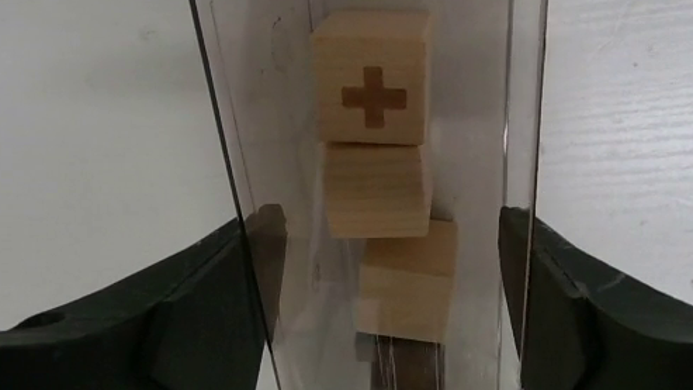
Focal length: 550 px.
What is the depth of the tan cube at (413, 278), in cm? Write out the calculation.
Physical size ~ 2.9 cm
Opposite edges: (360, 273), (453, 283)
Size in pixels = sqrt((453 - 360)**2 + (283 - 273)**2) = 94 px
Distance from the camera = focal length * physical size / size in pixels = 550 * 2.9 / 94 = 17.0 cm
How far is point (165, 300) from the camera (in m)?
0.083
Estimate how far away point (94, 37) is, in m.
0.183
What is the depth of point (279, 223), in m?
0.147
